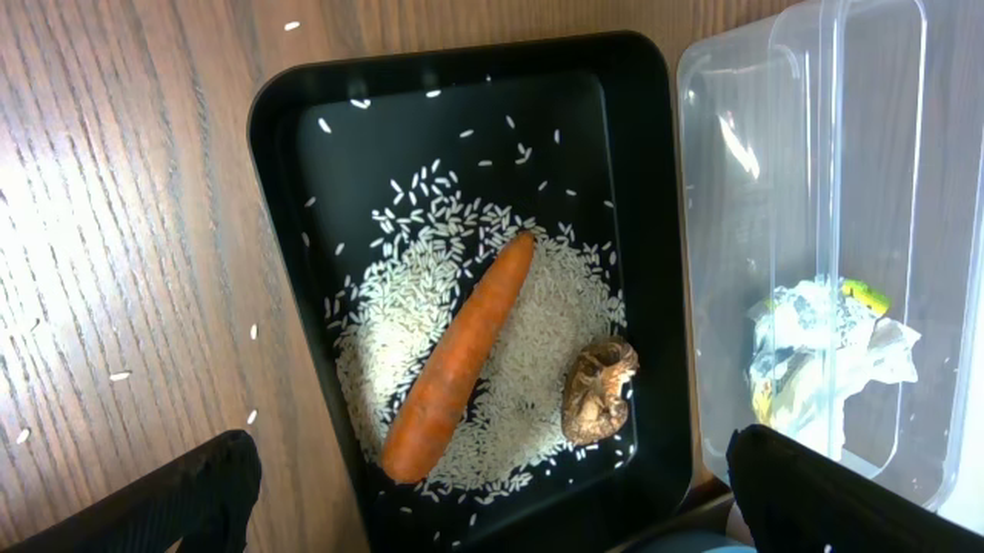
Which side of the carrot, right or left from the camera's view, can a gripper come in from sideways with no risk of bumping the wrapper? Answer: left
To switch this shot from landscape to portrait, suppose you rotate it a quarter turn to the left, counterclockwise. Would the wrapper then sit below or above the rice grains? Answer: above
